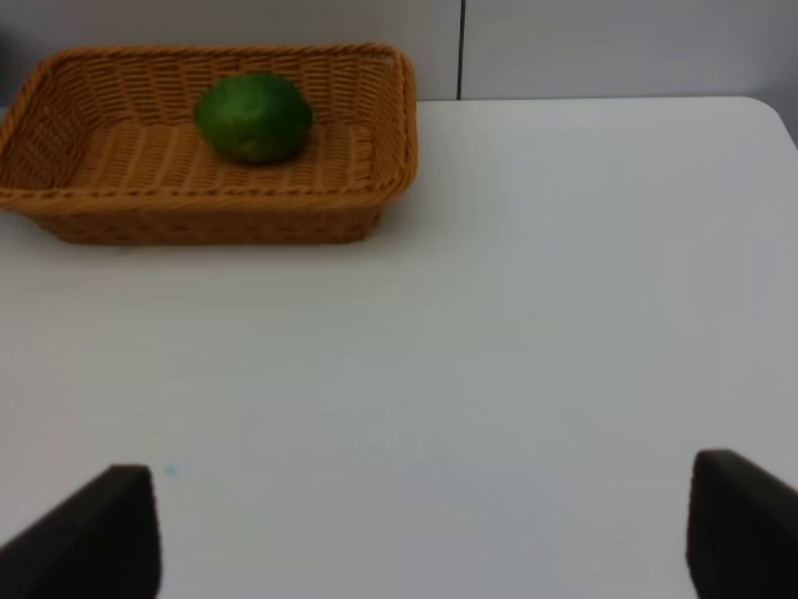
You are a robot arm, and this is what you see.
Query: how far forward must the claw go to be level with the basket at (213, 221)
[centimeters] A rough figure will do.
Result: 41 cm in the pointing direction.
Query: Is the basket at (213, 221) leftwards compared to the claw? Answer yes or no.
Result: yes
